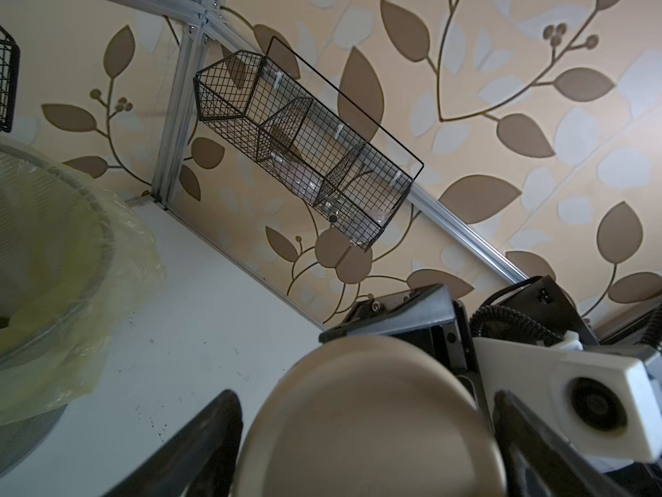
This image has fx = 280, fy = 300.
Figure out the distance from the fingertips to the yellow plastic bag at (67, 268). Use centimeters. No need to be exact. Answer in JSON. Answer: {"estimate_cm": 41}
